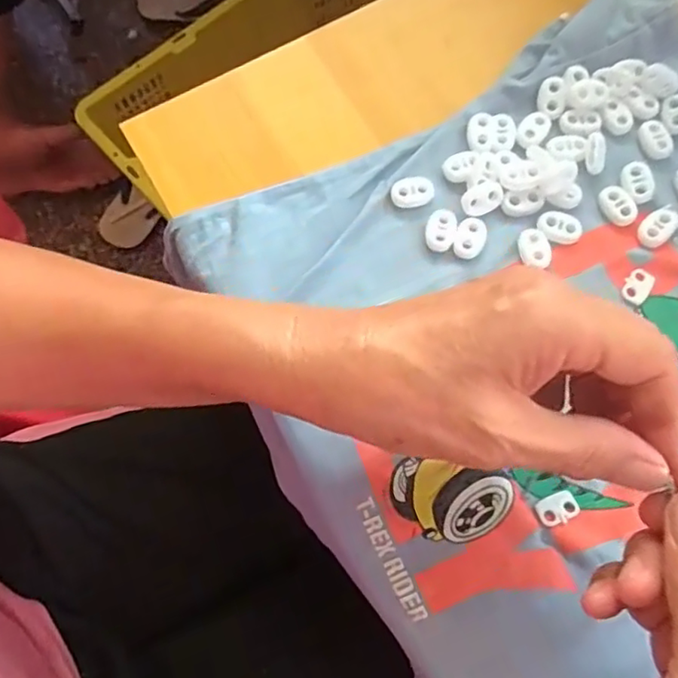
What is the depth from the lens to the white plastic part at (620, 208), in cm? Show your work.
Opposite edges: (603, 189), (632, 223)
Real size across the view: about 2.3 cm
Size in the image = sqrt((632 - 603)^2 + (223 - 189)^2) = 45 px
Focal length: about 600 px
Depth = focal length * real size / size in the image = 600 * 2.3 / 45 = 30.7 cm
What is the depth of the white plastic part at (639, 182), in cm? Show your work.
Opposite edges: (637, 160), (637, 204)
Real size across the view: about 2.3 cm
Size in the image = 204 - 160 = 44 px
Depth = focal length * real size / size in the image = 600 * 2.3 / 44 = 31.4 cm
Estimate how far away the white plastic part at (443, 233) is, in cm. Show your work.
Opposite edges: (441, 209), (441, 253)
Real size across the view: about 2.3 cm
Size in the image = 253 - 209 = 44 px
Depth = focal length * real size / size in the image = 600 * 2.3 / 44 = 31.4 cm
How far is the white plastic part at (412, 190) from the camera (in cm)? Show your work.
Opposite edges: (389, 192), (434, 192)
Real size across the view: about 2.4 cm
Size in the image = 434 - 389 = 45 px
Depth = focal length * real size / size in the image = 600 * 2.4 / 45 = 32.0 cm
